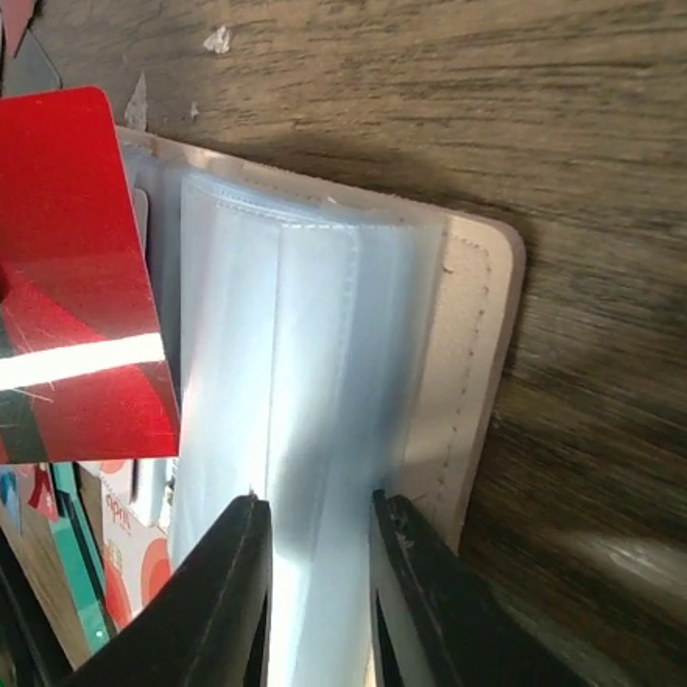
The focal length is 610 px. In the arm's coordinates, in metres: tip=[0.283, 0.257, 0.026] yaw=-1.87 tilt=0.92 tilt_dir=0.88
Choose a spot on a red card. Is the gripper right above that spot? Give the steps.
Red card: at (61, 379)
Going straight down, the gripper lands at: (326, 530)
Error right in the picture: about -0.076 m
Error up in the picture: about 0.012 m
Picture right, in the arm's axes = (cos(yaw), sin(yaw)) = (cos(-1.87), sin(-1.87)) = (-0.295, -0.956)
Picture up, in the arm's axes = (-sin(yaw), cos(yaw)) = (0.956, -0.295)
Move = error right * picture right + error up * picture up = -0.076 * (-0.295, -0.956) + 0.012 * (0.956, -0.295) = (0.034, 0.069) m
Target = tip + move = (0.283, 0.257) + (0.034, 0.069) = (0.317, 0.326) m
Distance to move = sqrt(0.034^2 + 0.069^2) = 0.077 m
Lined up (within 0.02 m)? 0.077 >= 0.02, so no
